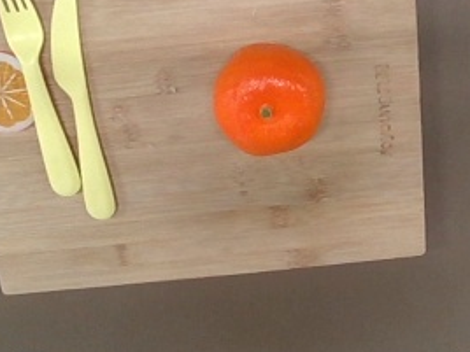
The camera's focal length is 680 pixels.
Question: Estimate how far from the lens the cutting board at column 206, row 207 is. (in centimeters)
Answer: 50.7

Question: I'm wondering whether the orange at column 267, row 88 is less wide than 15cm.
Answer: yes

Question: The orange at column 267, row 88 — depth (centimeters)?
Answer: 42.5

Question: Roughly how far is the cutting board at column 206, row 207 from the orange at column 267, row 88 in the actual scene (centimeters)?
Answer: 12.9

